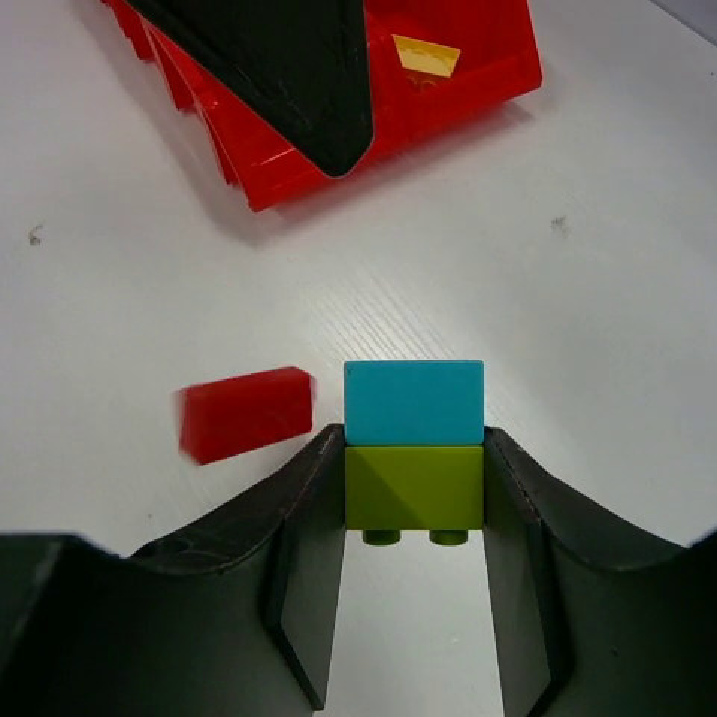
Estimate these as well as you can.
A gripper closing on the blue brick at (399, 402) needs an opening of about 1.8 cm.
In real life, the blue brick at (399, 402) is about 3.1 cm long.
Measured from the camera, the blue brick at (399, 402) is 13.2 cm away.
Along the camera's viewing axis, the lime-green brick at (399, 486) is 13.2 cm out.
